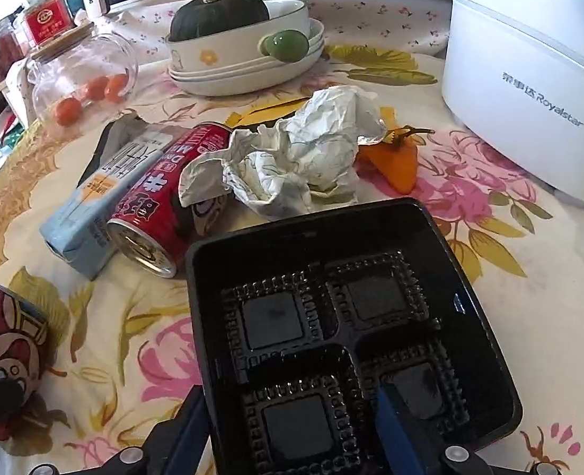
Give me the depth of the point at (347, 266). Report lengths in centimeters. About 14.9 cm
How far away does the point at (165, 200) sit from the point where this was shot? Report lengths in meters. About 0.153 m
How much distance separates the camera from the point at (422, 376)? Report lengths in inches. About 4.7 in
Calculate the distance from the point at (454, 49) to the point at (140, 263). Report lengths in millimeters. About 295 mm
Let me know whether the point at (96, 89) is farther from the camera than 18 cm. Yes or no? Yes
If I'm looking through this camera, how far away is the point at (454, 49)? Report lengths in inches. About 8.9 in
